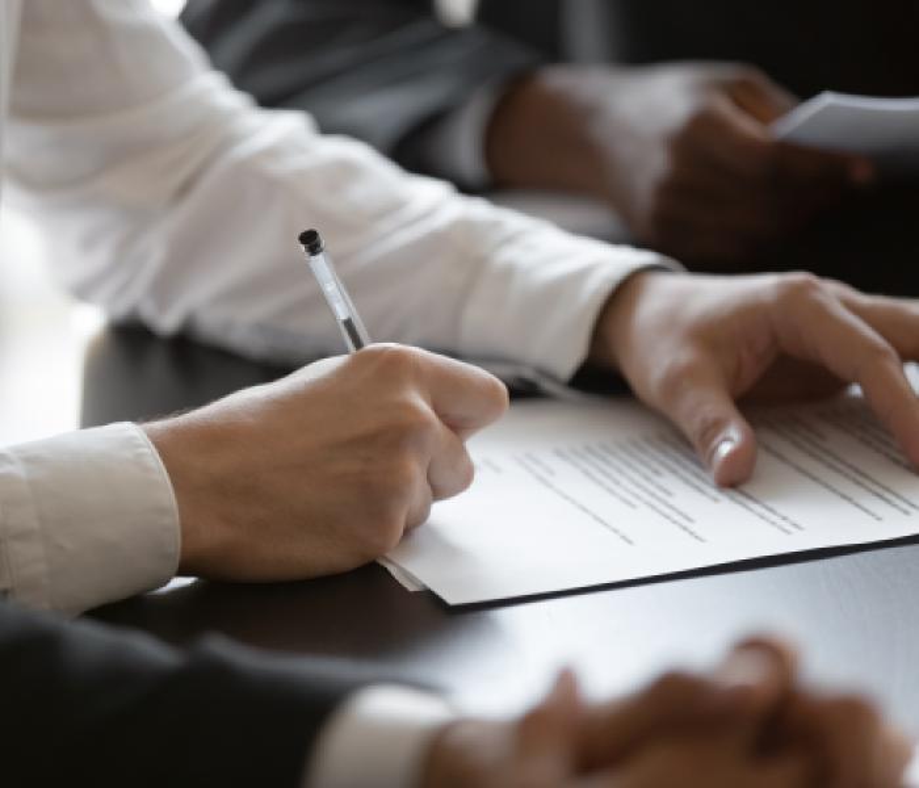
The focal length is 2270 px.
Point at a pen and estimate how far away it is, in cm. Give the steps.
Location: (334, 292)
Endpoints: (305, 230), (361, 347)
Apparent size = sqrt((361 - 305)^2 + (347 - 230)^2) = 130 px
True size: about 5.0 cm
Depth = focal length * true size / apparent size = 2270 * 5.0 / 130 = 87.3 cm
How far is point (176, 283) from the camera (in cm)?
110.3
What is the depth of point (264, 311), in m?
1.068
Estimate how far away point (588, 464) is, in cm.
91.1
